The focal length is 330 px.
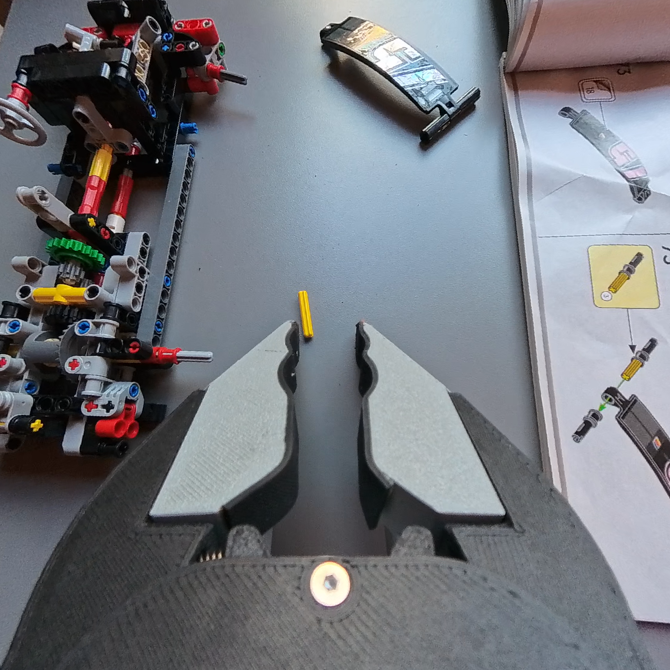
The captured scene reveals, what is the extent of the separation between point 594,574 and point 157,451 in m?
0.09

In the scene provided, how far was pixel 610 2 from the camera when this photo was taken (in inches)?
6.54

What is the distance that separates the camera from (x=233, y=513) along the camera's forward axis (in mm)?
61

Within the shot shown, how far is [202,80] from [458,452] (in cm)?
23.9

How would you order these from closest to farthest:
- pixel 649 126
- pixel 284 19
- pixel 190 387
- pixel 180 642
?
1. pixel 180 642
2. pixel 190 387
3. pixel 649 126
4. pixel 284 19

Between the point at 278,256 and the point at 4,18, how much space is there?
44.78 inches

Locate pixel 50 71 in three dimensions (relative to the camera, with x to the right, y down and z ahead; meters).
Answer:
(-0.127, -0.116, 0.154)

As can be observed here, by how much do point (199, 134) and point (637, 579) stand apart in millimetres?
295

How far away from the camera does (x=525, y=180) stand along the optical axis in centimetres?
17.0

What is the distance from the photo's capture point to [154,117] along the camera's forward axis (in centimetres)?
17.0

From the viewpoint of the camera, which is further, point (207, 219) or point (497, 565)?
point (207, 219)

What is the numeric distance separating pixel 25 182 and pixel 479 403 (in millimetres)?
283

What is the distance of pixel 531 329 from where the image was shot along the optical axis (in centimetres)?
14.9

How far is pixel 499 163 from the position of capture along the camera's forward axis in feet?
0.60

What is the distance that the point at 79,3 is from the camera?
0.25 meters

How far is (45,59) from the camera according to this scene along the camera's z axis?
156 millimetres

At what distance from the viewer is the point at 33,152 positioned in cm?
20.9

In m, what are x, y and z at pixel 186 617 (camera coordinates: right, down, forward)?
(-0.021, 0.040, 0.043)

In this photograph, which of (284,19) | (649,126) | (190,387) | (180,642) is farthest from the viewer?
(284,19)

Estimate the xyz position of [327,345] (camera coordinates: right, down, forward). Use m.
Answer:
(-0.003, 0.006, 0.156)

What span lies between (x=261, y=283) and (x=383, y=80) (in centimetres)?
14.4

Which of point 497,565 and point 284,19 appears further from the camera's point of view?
point 284,19
